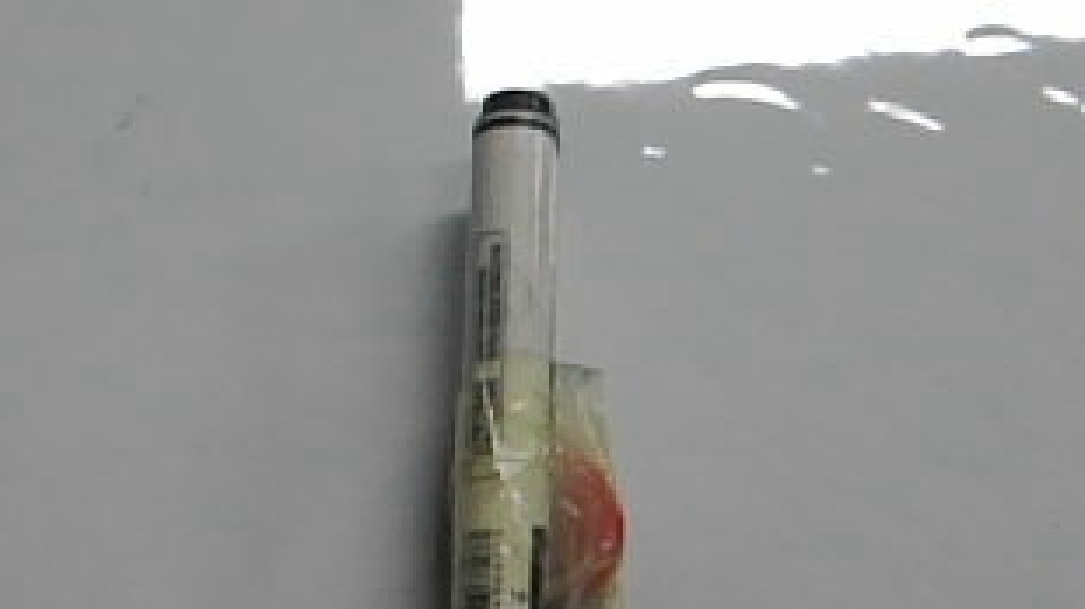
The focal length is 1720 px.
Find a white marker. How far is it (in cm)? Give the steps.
Pixel: (505, 421)
Edge pixels: (457, 460), (548, 462)
Apparent size = √((548 - 457)² + (462 - 460)²) = 91 px
True size ≈ 1.5 cm
Distance = focal length · true size / apparent size = 1720 · 1.5 / 91 = 28.4 cm
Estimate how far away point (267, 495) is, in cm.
30.2
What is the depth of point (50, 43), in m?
0.329
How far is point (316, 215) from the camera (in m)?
0.319
